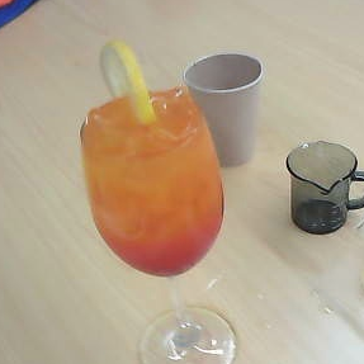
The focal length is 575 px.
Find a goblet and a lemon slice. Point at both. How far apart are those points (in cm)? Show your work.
Goblet: pixel (155, 184), depth ≈ 28.8 cm
Lemon slice: pixel (127, 79), depth ≈ 29.7 cm
Difference across the image ≈ 5.7 cm
Depth difference = 29.7 - 28.8 = 0.9 cm
Straight-line distance = √(difference across the image² + depth difference²) = √(5.7² + 0.9²) = 5.8 cm
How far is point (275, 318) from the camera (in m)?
0.454
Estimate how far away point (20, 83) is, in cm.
76.5
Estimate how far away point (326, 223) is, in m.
0.508
